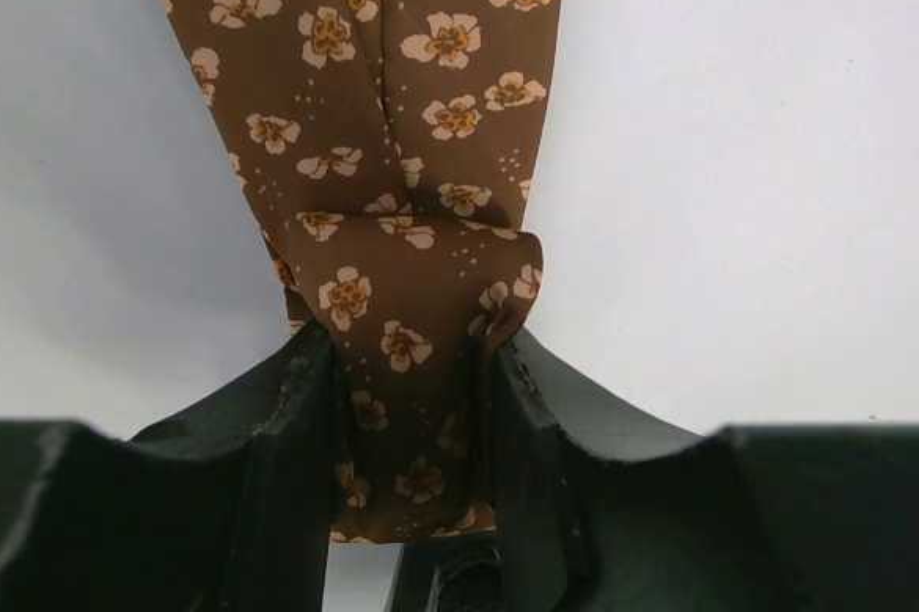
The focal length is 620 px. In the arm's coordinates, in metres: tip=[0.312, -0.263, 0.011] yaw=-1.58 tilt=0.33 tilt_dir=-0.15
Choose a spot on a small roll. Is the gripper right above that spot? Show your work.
Small roll: pixel (409, 314)
Spot straight below the gripper: (414, 313)
Offset right in the image ≈ -0.002 m
Offset up in the image ≈ 0.021 m
Image right, in the arm's axes = (cos(yaw), sin(yaw)) = (cos(-1.58), sin(-1.58)) = (-0.009, -1.000)
Image up, in the arm's axes = (-sin(yaw), cos(yaw)) = (1.000, -0.009)
Move = offset right × image right + offset up × image up = -0.002 × (-0.009, -1.000) + 0.021 × (1.000, -0.009) = (0.021, 0.002) m
Goal = tip + move = (0.312, -0.263) + (0.021, 0.002) = (0.333, -0.261) m
Length of the move = √(0.021² + 0.002²) = 0.021 m
Lined up (within 0.02 m)? 0.021 ≥ 0.02, so no
